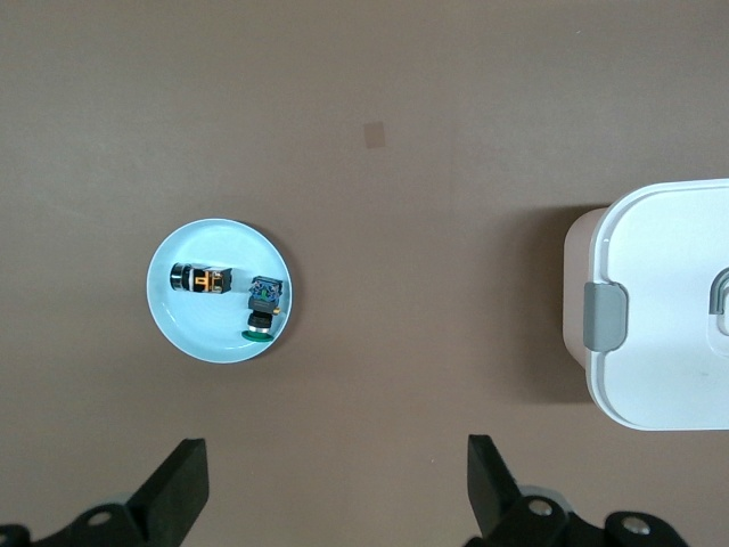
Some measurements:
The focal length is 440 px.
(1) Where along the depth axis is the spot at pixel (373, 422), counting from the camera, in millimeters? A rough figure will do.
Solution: 589 millimetres
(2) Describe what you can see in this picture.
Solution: A light blue plate holding two small, mostly dark objects with coloured details sits on a plain brownish surface. To the right is part of a container with a white lid and grey fittings. Two black gripper parts show along the bottom edge.
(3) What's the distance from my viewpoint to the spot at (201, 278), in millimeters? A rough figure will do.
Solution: 529 millimetres
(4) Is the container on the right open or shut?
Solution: It is shut, with its lid on.
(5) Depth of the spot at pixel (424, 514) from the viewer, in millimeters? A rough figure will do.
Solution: 606 millimetres
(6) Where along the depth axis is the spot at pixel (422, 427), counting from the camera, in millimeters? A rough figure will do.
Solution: 588 millimetres
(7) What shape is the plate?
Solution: Round, like a circle.
